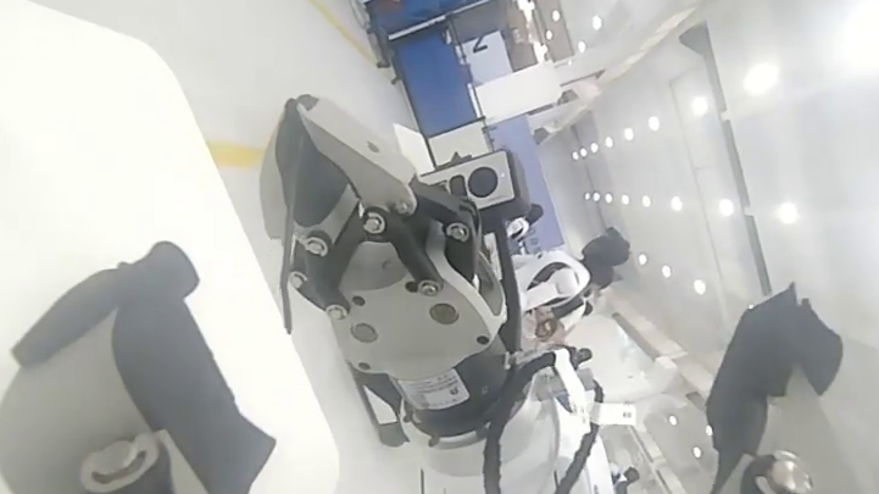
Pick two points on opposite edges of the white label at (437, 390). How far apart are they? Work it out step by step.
Physical size ≈ 2.8 cm
Opposite edges: (406, 397), (464, 385)
Size in the image = √((464 - 406)² + (397 - 385)²) = 59 px
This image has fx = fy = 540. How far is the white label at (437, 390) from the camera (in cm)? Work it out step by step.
Distance = focal length × physical size / size in the image = 540 × 2.8 / 59 = 25.6 cm
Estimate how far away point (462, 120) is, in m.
6.296
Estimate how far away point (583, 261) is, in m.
2.821
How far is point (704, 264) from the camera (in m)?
7.082
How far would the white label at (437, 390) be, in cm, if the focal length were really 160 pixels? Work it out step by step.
Distance = focal length × physical size / size in the image = 160 × 2.8 / 59 = 7.6 cm
